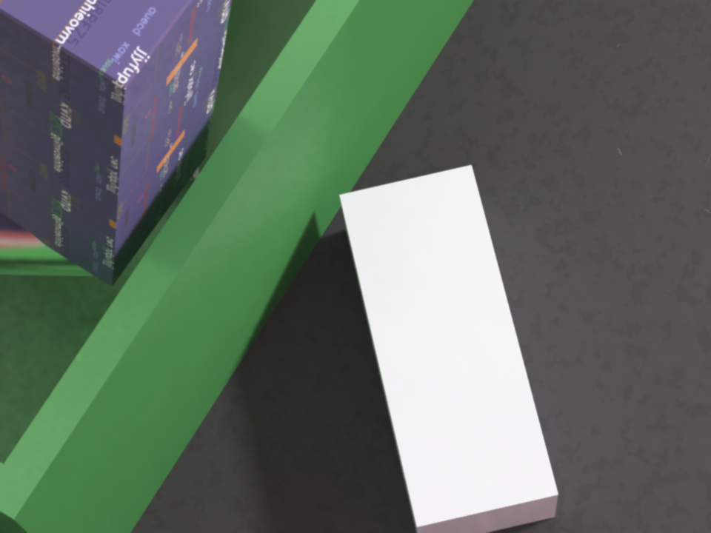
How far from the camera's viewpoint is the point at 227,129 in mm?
742

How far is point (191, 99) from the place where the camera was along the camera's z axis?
583mm

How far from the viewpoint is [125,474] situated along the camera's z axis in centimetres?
65.0

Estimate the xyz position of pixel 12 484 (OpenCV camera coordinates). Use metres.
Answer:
(-0.106, 0.067, 0.575)

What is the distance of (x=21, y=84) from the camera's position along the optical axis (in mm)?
534

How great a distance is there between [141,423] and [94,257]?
0.061m

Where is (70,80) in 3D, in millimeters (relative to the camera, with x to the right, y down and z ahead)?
(-78, -51, 512)

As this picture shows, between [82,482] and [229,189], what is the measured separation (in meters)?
0.108

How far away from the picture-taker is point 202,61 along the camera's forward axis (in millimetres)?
566

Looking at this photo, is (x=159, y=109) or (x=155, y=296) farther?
(x=155, y=296)

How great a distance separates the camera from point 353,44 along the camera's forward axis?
2.113 ft

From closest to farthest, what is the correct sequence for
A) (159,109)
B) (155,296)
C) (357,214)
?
(159,109) → (155,296) → (357,214)

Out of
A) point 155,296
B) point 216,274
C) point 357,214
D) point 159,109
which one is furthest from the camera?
point 357,214

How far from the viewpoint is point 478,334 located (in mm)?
672

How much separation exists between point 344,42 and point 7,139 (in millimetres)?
124

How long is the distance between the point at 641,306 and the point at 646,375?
0.091 feet

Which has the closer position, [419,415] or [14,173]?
[14,173]

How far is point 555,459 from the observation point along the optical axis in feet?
2.260

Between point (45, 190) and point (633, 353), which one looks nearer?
point (45, 190)

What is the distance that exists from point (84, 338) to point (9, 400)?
0.037 m

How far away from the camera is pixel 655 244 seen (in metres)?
0.716

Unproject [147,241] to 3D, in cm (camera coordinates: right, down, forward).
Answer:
(-8.1, -1.0, 72.7)

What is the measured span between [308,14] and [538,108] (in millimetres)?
146
